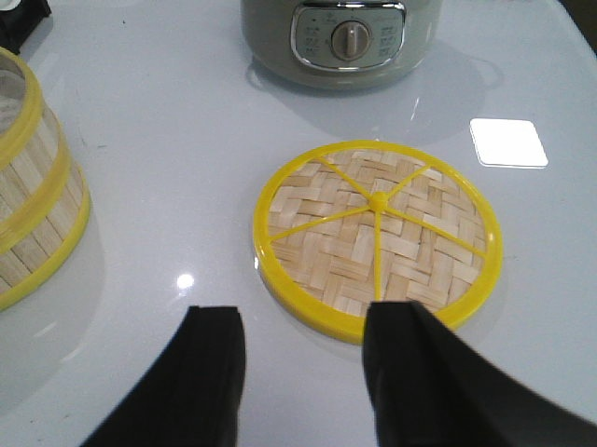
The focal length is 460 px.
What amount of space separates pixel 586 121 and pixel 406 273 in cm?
33.5

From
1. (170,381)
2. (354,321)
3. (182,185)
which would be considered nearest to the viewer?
(170,381)

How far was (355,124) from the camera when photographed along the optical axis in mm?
527

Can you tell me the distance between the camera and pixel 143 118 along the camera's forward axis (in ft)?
1.73

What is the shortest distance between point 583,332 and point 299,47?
14.77 inches

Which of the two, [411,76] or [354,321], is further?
[411,76]

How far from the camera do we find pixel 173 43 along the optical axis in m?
0.63

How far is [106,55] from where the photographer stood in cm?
60.5

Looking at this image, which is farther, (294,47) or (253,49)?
(253,49)

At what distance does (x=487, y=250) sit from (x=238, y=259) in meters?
0.21

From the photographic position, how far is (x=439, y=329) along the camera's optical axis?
0.10 m

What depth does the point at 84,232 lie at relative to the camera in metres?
0.42

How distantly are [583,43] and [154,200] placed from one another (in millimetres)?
610

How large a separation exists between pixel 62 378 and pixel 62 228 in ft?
0.40

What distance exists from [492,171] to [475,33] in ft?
0.89

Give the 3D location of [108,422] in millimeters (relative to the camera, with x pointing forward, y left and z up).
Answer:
(72, 29, -33)

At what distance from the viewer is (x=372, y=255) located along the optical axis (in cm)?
37.1

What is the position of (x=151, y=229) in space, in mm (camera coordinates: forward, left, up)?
(428, 134, -16)

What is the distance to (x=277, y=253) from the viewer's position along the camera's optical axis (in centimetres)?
38.6

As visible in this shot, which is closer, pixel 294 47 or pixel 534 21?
pixel 294 47

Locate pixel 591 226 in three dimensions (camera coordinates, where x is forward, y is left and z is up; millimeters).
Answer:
(436, -279, -13)

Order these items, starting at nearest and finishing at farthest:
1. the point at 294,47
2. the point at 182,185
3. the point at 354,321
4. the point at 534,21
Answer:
the point at 354,321
the point at 182,185
the point at 294,47
the point at 534,21

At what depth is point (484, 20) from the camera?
672 millimetres
